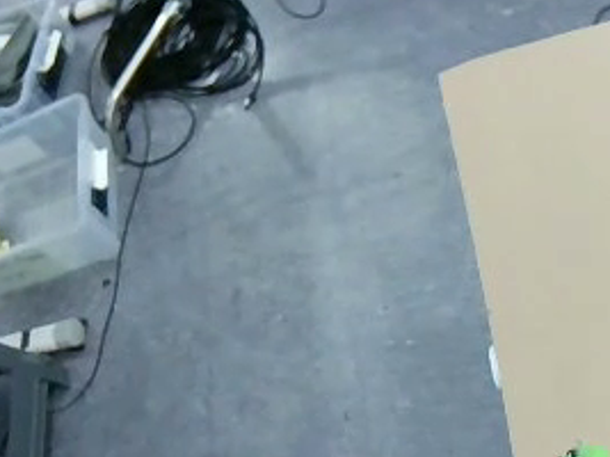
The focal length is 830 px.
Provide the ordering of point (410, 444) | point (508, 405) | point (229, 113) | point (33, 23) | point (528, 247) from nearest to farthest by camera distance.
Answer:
point (508, 405), point (528, 247), point (410, 444), point (229, 113), point (33, 23)

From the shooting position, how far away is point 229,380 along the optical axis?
1.558m

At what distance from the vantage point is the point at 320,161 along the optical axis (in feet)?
5.546

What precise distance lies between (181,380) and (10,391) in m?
0.369

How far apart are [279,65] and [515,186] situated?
1387 millimetres

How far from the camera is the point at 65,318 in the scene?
5.610 feet

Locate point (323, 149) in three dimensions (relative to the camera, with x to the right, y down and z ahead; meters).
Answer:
(0.038, -0.163, 1.702)

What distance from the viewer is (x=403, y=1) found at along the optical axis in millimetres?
1792

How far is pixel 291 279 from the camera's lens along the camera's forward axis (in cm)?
160.1

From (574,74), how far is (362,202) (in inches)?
42.78

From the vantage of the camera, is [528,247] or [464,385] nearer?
[528,247]

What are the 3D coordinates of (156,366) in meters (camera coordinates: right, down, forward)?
(-0.299, 0.277, 1.631)

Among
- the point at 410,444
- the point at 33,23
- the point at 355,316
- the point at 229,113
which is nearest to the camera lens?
the point at 410,444

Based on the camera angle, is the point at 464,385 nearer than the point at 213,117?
Yes

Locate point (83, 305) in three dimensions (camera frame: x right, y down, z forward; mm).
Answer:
(-485, 165, 1762)

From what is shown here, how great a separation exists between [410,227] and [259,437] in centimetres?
48.2

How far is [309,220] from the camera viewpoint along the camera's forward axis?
1643 mm

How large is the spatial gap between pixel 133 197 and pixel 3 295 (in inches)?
15.79

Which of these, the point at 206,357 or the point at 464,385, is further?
the point at 206,357

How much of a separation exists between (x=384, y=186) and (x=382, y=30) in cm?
38.6

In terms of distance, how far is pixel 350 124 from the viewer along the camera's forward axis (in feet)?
5.583

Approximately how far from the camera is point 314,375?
1.496 meters

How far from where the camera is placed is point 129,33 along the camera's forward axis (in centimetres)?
201.4
